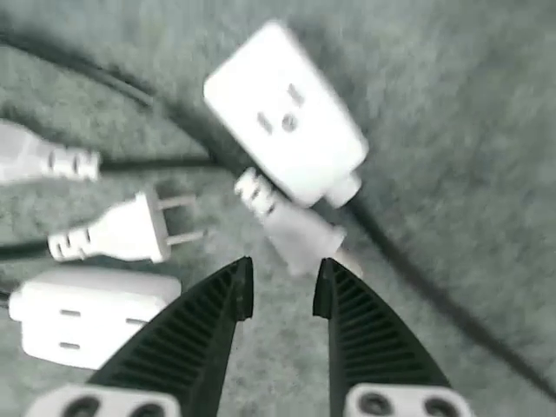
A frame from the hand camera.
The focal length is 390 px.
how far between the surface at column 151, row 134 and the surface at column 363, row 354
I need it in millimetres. About 101 millimetres.
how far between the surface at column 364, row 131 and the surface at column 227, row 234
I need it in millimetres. About 64 millimetres.
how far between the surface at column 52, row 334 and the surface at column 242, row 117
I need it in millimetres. About 99 millimetres.
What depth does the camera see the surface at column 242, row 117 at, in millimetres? About 123 millimetres.
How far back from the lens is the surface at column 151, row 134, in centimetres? About 14.0 centimetres.
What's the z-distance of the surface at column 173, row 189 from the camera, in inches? About 5.7 inches.
